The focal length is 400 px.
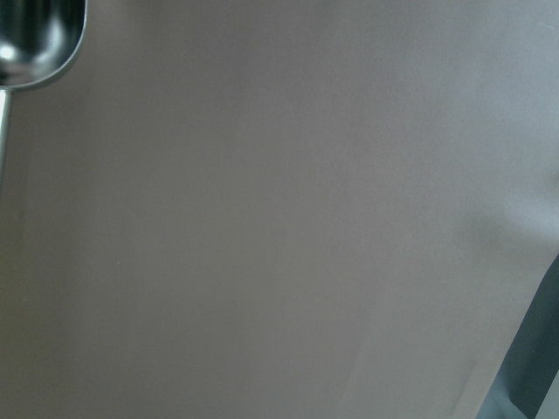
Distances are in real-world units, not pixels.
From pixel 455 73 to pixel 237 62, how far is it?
18.8 centimetres

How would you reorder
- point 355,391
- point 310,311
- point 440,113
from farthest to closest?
1. point 355,391
2. point 310,311
3. point 440,113

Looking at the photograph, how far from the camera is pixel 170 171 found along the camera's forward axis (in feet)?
1.083

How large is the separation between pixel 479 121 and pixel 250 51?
216 millimetres

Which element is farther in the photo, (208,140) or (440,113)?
(440,113)

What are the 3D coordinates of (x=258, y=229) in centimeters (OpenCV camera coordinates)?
(-2.0, 1.9, 35.8)

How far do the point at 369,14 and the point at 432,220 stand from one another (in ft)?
0.637

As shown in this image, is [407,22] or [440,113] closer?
[407,22]

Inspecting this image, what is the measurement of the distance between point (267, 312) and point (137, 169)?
17.7cm

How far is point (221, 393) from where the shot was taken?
0.403 m

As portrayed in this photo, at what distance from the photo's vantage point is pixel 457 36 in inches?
13.39

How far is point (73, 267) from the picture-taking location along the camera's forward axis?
339 mm

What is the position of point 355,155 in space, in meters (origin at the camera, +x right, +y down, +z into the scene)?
(0.065, -0.046, 0.355)

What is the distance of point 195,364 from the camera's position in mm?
387

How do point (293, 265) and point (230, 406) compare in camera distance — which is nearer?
point (293, 265)

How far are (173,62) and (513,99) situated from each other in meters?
0.299

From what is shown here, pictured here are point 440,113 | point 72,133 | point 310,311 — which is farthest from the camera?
point 310,311

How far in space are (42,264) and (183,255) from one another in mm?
114

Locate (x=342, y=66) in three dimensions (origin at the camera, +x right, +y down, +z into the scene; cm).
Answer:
(5.1, -11.6, 33.0)

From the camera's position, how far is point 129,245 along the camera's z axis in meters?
0.342

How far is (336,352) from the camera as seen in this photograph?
413 millimetres

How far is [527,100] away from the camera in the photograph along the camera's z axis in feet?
1.211

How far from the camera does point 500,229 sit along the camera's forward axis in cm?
40.5
